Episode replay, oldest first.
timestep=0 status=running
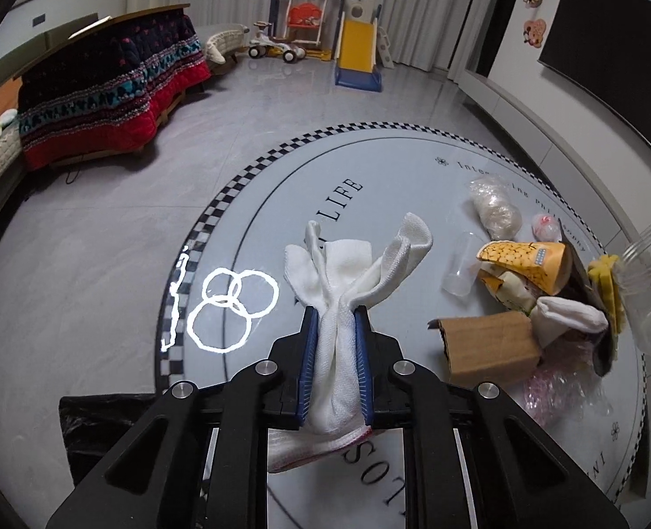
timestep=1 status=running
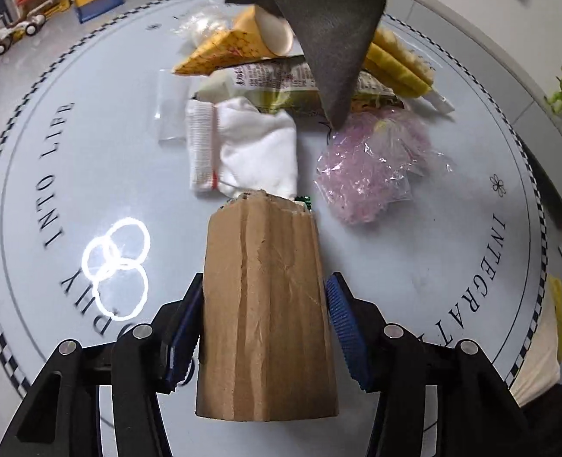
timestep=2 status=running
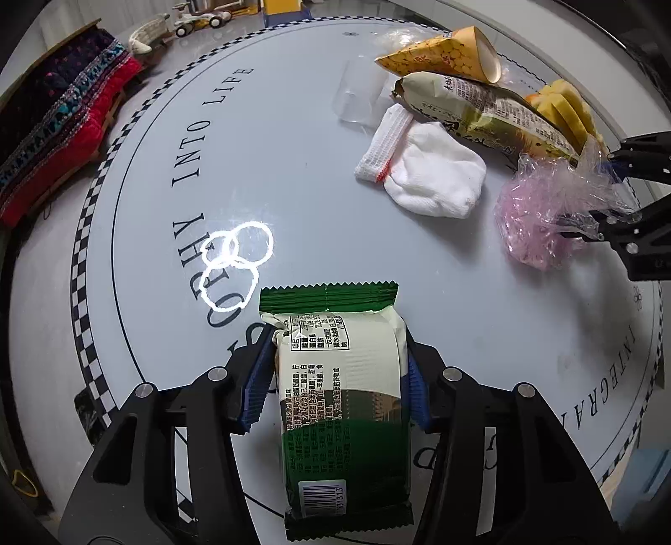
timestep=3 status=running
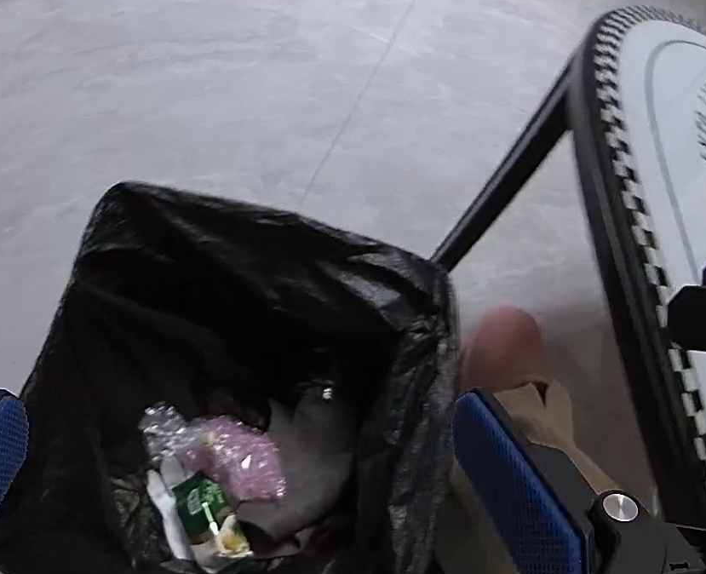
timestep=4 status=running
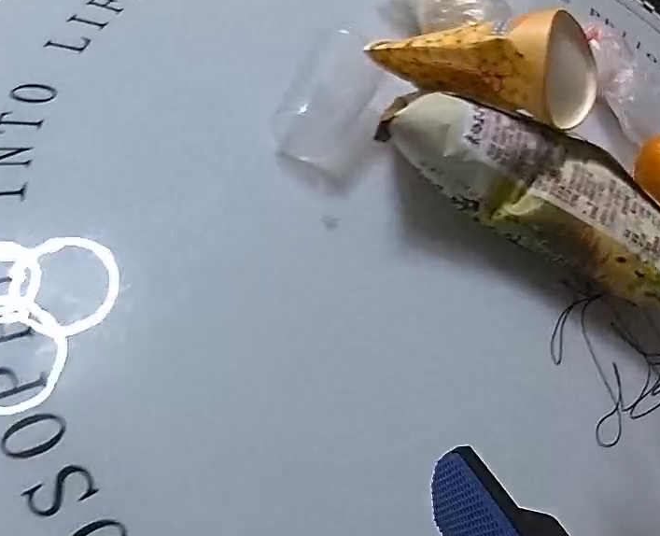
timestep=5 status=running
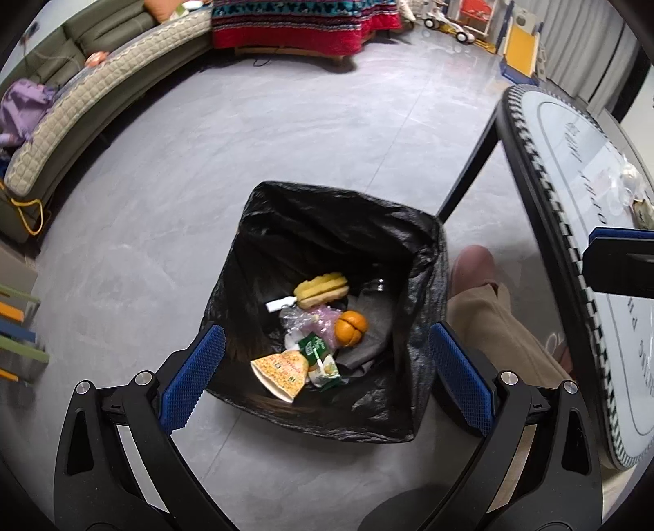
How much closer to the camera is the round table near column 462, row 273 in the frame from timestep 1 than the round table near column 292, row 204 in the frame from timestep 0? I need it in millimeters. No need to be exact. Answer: 94
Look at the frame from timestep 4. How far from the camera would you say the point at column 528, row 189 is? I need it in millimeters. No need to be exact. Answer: 239
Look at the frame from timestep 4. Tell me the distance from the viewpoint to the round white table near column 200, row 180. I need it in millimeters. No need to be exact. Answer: 245
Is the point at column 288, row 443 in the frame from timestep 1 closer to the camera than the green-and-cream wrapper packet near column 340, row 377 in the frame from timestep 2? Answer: no
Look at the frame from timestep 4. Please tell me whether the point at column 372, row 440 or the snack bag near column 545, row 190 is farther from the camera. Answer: snack bag near column 545, row 190
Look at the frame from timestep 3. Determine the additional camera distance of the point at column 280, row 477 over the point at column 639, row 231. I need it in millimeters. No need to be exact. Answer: 224
